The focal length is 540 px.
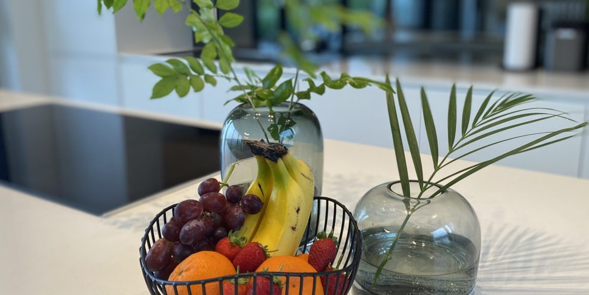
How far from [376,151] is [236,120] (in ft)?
1.75

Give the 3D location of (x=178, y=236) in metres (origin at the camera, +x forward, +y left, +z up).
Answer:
(0.56, 0.12, -0.09)

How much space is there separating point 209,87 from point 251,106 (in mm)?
667

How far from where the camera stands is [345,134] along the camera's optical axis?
3.79ft

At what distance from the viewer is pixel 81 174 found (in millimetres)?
1153

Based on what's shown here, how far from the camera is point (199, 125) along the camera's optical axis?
5.25 feet

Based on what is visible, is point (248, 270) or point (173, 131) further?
point (173, 131)

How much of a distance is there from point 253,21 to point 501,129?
2.52 m

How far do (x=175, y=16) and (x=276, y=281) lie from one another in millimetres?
651

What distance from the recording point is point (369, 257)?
613mm

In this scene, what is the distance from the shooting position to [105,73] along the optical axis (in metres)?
1.56

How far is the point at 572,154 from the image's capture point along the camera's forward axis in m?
1.76

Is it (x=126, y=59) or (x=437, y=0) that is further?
(x=437, y=0)

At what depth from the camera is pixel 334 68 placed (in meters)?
2.55

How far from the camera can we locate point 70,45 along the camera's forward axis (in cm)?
169

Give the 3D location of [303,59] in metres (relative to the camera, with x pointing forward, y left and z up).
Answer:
(0.33, -0.01, 0.05)

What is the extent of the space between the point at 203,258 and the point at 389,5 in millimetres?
3189

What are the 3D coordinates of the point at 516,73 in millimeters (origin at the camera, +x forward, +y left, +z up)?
(2287, -956, 317)

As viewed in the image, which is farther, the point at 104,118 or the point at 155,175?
the point at 104,118

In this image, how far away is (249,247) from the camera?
0.53 metres

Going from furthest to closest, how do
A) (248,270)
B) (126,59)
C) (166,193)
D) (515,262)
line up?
(126,59) → (166,193) → (515,262) → (248,270)

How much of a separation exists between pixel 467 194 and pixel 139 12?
66cm

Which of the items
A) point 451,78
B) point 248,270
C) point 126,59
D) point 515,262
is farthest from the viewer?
point 451,78
